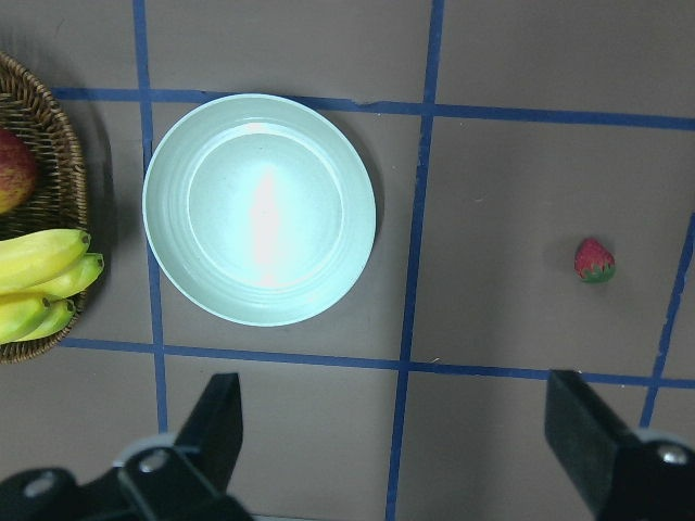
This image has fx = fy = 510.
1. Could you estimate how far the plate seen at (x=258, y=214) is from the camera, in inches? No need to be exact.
The camera is 18 in from the plate seen at (x=258, y=214).
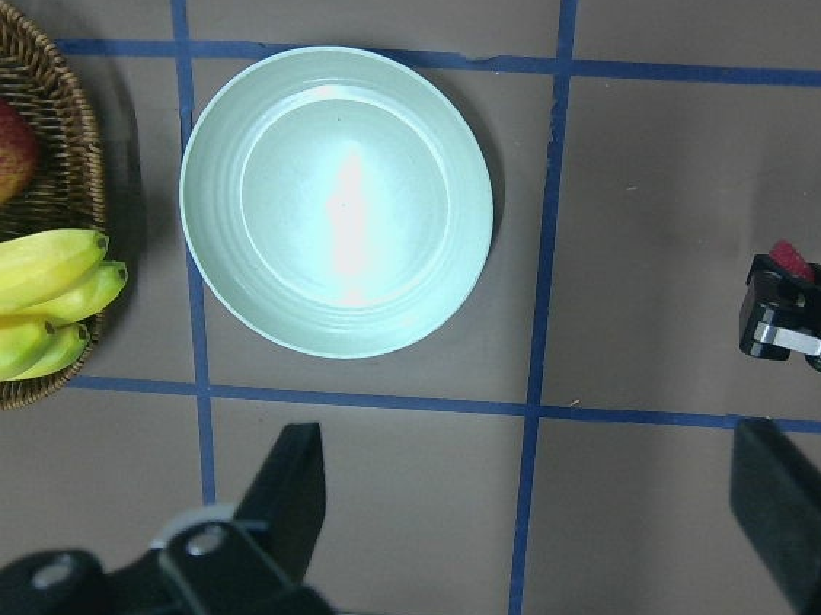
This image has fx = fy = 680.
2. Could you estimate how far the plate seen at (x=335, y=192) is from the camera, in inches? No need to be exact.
The camera is 18 in from the plate seen at (x=335, y=192).
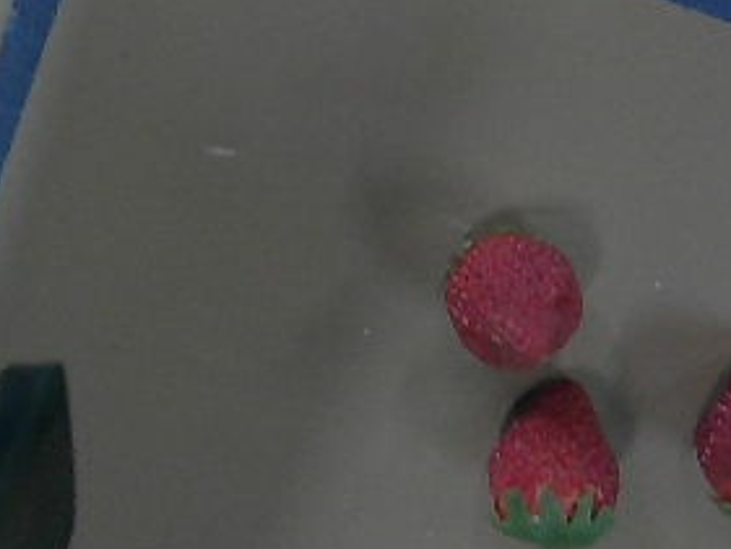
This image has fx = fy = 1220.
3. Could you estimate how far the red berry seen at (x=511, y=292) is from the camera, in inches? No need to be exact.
The camera is 11 in from the red berry seen at (x=511, y=292).
